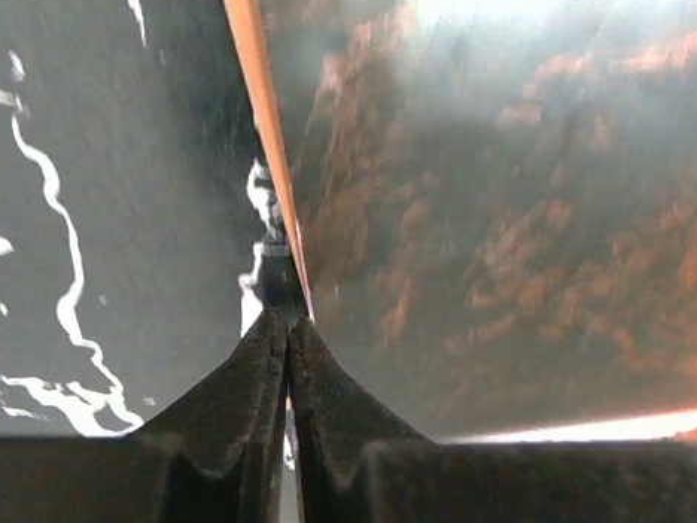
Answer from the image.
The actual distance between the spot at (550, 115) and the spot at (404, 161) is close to 2.8 cm.
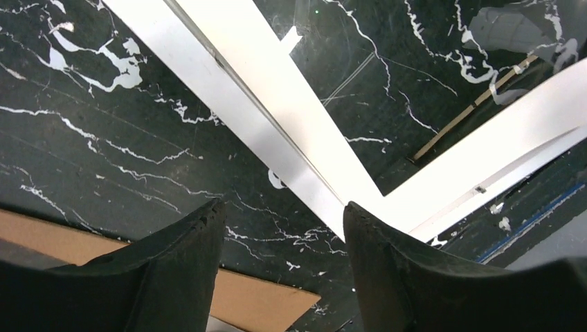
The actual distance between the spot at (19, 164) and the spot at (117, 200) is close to 5.1 cm.
